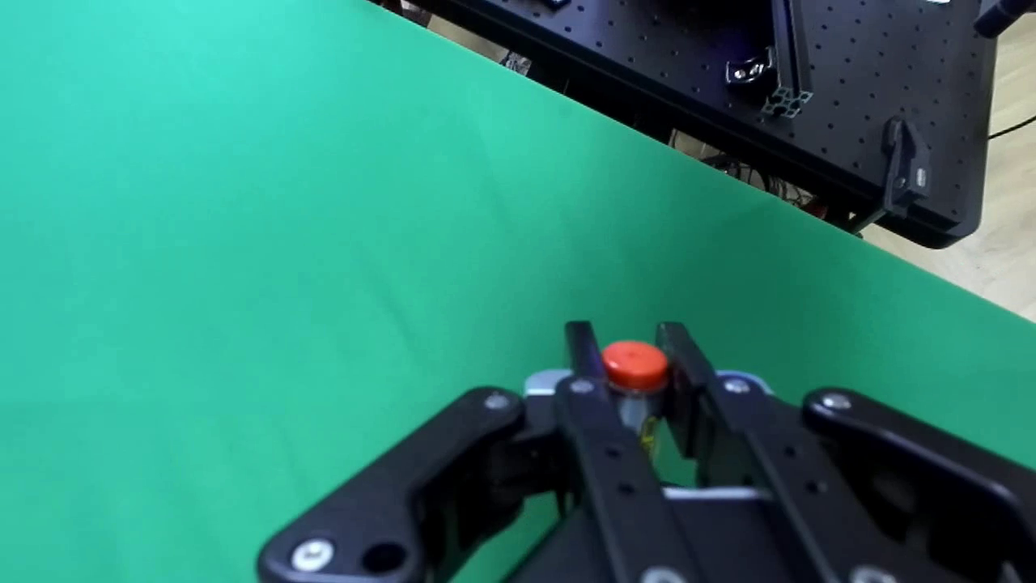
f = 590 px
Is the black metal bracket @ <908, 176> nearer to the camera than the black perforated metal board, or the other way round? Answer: The black metal bracket
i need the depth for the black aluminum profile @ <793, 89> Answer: Roughly 48.8 centimetres
